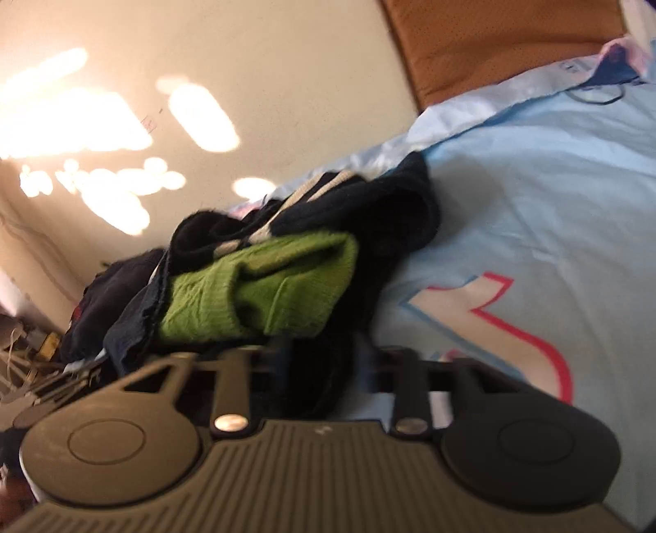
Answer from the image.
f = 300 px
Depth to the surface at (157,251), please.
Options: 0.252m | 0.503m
0.503m
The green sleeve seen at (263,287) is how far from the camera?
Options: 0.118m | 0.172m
0.172m
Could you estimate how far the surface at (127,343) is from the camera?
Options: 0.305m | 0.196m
0.196m
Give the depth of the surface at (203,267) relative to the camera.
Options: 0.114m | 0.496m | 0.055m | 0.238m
0.238m
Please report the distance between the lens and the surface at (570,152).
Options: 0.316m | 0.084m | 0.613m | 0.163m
0.163m
